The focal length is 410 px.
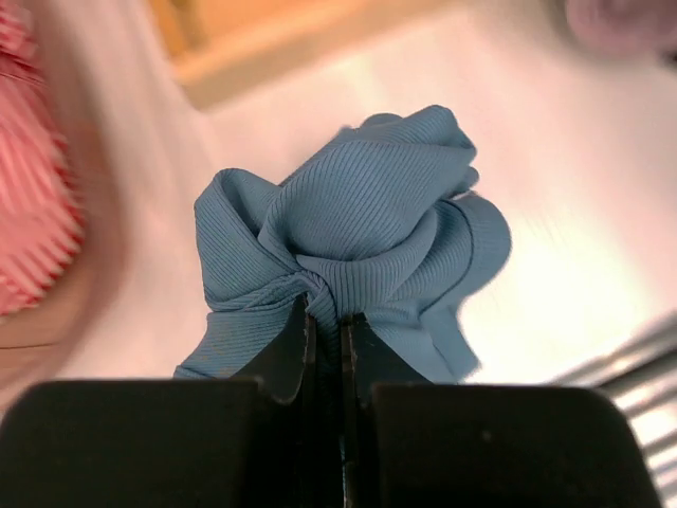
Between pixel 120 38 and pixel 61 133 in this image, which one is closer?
pixel 61 133

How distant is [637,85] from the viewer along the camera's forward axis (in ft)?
1.164

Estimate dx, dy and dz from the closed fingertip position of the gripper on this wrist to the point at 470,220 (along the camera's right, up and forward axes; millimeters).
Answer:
(51, 33, 6)

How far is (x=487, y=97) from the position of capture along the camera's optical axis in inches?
14.05

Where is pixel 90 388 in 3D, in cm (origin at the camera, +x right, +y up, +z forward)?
(-2.1, -1.1, 3.4)

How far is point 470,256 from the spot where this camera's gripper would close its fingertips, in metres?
0.055

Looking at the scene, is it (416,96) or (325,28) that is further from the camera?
(416,96)

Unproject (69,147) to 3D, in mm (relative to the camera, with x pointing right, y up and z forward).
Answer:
(-182, 74, 274)

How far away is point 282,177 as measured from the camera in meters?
0.352

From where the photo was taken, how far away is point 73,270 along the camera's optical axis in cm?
31.1

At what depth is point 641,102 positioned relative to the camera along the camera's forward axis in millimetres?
352

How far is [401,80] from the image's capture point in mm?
361

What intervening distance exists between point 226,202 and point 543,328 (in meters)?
0.288

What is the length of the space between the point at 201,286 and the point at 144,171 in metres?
0.114

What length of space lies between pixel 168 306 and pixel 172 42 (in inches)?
8.21

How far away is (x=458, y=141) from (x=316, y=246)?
0.071m

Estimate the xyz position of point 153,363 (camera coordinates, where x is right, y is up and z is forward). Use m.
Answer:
(-0.152, -0.086, 0.334)

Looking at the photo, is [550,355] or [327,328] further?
[550,355]

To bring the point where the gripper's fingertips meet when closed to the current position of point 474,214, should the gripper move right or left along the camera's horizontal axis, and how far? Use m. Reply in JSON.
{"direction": "right", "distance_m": 0.053}

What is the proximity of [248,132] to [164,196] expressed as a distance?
0.091 metres

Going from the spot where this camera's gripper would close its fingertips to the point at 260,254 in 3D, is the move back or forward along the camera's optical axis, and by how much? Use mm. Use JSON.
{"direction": "back", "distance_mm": 21}

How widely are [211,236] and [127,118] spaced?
296mm

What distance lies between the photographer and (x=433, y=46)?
36.5 cm

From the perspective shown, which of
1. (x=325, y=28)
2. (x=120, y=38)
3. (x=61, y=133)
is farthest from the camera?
(x=120, y=38)

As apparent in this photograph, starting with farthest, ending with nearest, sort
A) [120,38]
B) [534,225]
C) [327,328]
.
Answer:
[120,38] → [534,225] → [327,328]

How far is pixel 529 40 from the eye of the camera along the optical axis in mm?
363

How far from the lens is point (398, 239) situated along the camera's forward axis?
130mm
